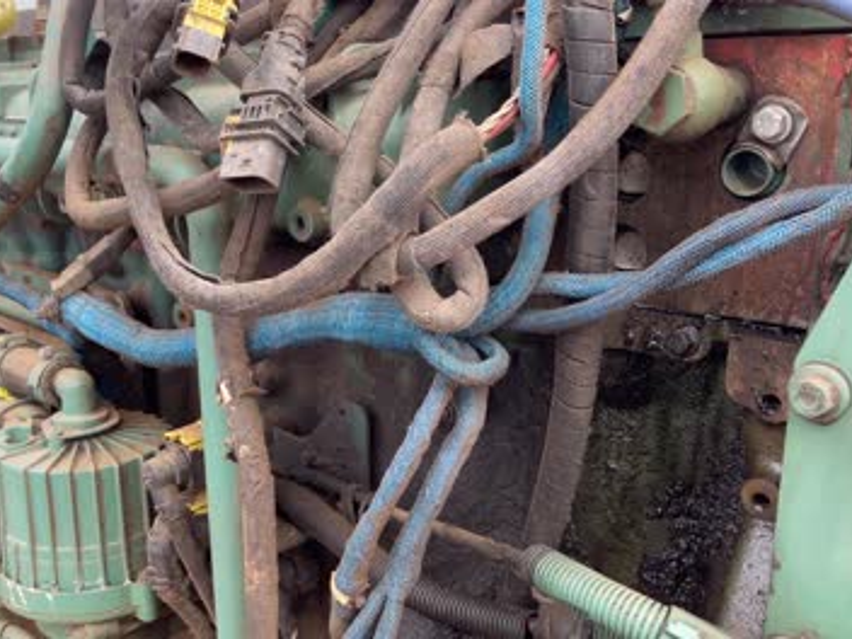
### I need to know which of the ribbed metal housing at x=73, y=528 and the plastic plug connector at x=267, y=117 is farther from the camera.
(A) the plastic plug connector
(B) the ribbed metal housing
B

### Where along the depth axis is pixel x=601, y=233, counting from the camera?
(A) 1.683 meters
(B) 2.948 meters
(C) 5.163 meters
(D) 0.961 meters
D

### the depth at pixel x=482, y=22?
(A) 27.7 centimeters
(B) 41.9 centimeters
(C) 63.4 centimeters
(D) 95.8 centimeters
D

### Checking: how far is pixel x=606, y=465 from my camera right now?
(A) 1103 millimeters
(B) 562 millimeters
A

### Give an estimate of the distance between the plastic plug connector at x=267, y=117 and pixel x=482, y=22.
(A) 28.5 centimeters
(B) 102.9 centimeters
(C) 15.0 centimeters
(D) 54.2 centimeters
C

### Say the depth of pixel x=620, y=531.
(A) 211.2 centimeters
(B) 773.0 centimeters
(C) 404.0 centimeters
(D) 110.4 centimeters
D

